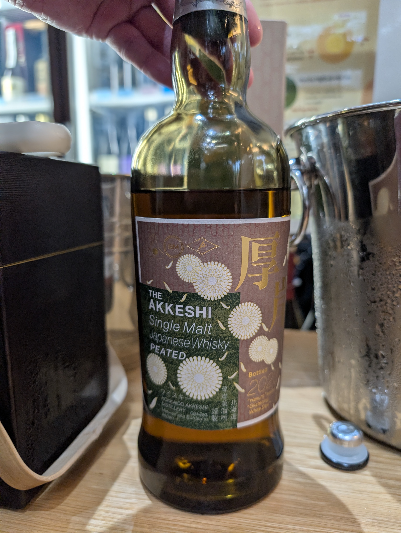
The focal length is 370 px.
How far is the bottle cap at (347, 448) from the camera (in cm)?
21.5
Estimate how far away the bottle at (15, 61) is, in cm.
143.8
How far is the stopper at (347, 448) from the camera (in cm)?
21.5
